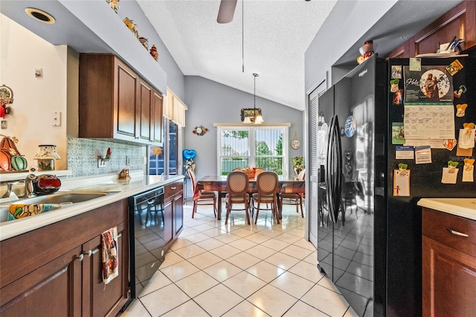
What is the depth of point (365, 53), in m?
1.70
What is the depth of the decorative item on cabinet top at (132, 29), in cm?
233.8
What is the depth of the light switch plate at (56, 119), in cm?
185.8
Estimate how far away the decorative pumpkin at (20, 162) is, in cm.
147.7
